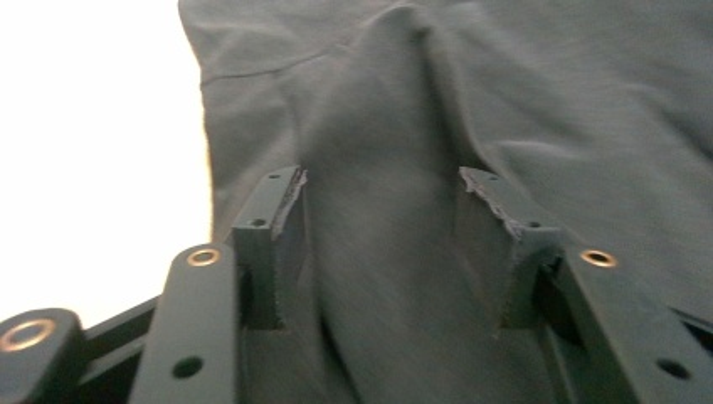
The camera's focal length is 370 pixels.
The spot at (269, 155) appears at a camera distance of 20 centimeters.
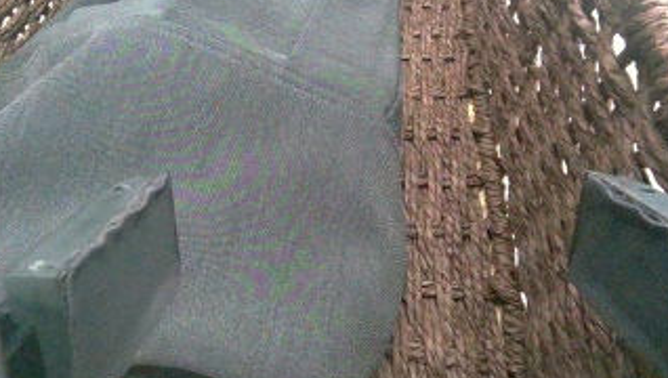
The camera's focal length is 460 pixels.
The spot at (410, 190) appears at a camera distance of 22 centimeters.
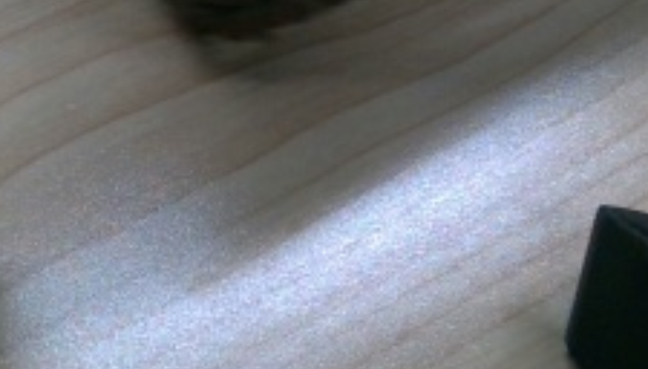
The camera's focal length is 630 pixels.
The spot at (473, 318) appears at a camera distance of 10 centimeters.
